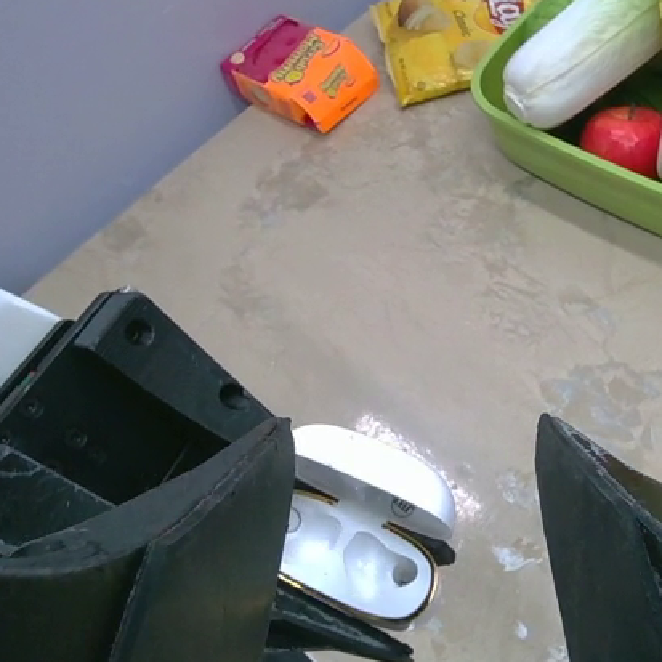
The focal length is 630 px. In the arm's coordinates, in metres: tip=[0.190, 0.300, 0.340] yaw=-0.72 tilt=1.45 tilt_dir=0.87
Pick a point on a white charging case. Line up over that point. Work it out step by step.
White charging case: at (350, 553)
Spot straight below the gripper: (422, 455)
Gap right in the picture ≈ -0.021 m
Gap up in the picture ≈ -0.020 m
Picture right, in the arm's axes = (cos(yaw), sin(yaw)) = (cos(-0.72), sin(-0.72)) = (0.752, -0.659)
Picture up, in the arm's axes = (-sin(yaw), cos(yaw)) = (0.659, 0.752)
Move = gap right × picture right + gap up × picture up = -0.021 × (0.752, -0.659) + (-0.020) × (0.659, 0.752) = (-0.029, -0.001) m
Goal = tip + move = (0.190, 0.300) + (-0.029, -0.001) = (0.161, 0.299) m
Distance to move = √((-0.029)² + (-0.001)²) = 0.029 m
Already lined up (within 0.02 m)? 0.029 ≥ 0.02, so no
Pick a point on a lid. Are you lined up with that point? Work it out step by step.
Lid: at (350, 465)
Spot straight below the gripper: (422, 455)
Gap right in the picture ≈ -0.018 m
Gap up in the picture ≈ -0.002 m
Picture right, in the arm's axes = (cos(yaw), sin(yaw)) = (cos(-0.72), sin(-0.72)) = (0.752, -0.659)
Picture up, in the arm's axes = (-sin(yaw), cos(yaw)) = (0.659, 0.752)
Move = gap right × picture right + gap up × picture up = -0.018 × (0.752, -0.659) + (-0.002) × (0.659, 0.752) = (-0.015, 0.010) m
Goal = tip + move = (0.190, 0.300) + (-0.015, 0.010) = (0.175, 0.310) m
Distance to move = √((-0.015)² + 0.010²) = 0.018 m
Lined up (within 0.02 m)? 0.018 < 0.02, so yes
